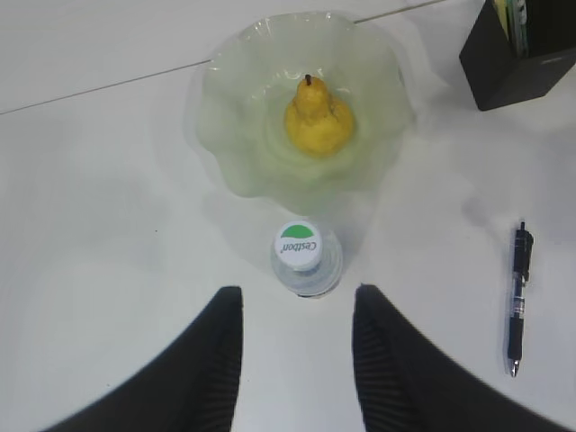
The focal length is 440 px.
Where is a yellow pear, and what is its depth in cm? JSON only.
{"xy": [318, 121], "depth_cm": 43.0}
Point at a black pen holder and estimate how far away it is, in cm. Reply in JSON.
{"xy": [518, 67], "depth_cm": 39.7}
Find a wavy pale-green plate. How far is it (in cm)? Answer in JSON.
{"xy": [234, 153], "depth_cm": 46.4}
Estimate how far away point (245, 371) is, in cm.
44.3
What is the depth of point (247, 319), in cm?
45.5
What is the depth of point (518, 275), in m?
0.432
